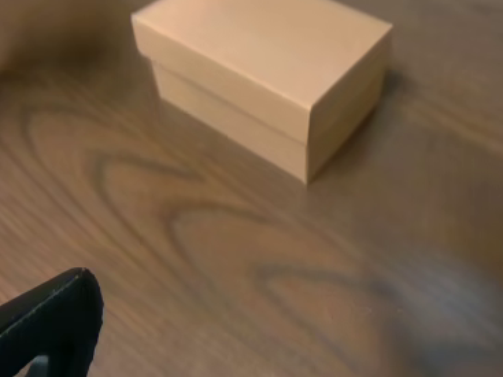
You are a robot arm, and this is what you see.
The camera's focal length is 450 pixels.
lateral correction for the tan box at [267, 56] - Left 37 millimeters
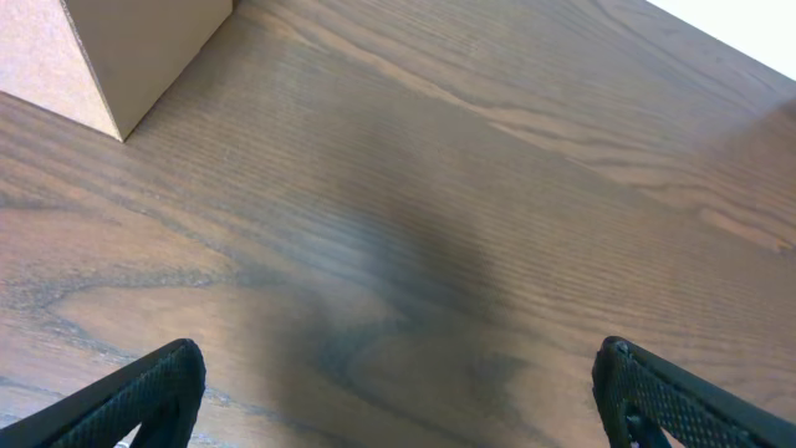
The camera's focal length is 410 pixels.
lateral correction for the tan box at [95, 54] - Left 134 millimeters
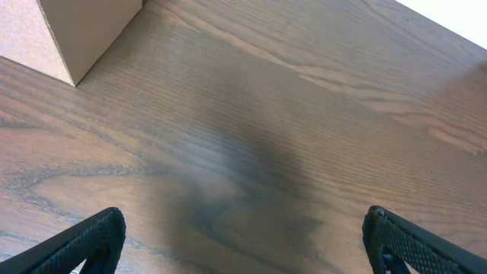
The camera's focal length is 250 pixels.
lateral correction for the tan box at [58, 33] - Left 134 millimeters
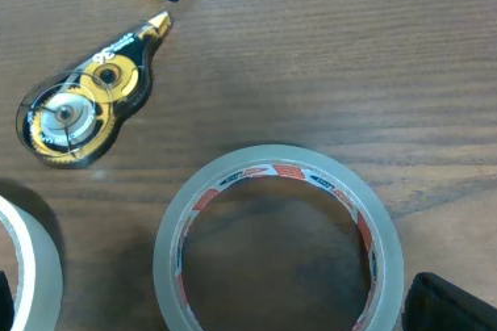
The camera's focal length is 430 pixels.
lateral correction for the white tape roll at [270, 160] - Right 28 millimeters
